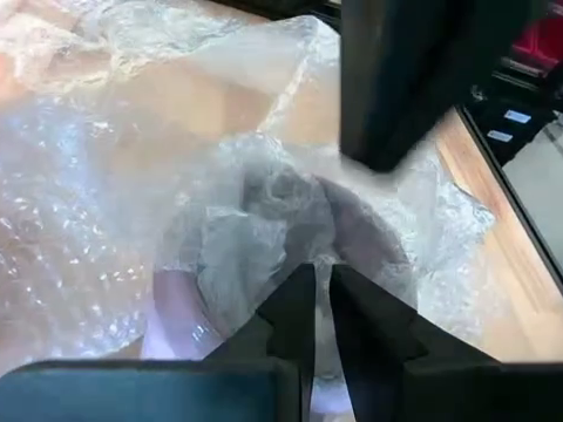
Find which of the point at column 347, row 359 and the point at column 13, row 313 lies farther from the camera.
the point at column 13, row 313

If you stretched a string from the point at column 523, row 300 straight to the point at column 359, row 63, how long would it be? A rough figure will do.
about 31cm

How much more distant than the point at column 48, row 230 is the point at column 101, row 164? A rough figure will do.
about 4cm

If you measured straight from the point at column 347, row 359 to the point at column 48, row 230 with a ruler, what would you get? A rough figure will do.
about 17cm

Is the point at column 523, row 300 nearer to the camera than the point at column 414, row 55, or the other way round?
the point at column 414, row 55

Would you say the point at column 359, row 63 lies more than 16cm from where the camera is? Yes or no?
no

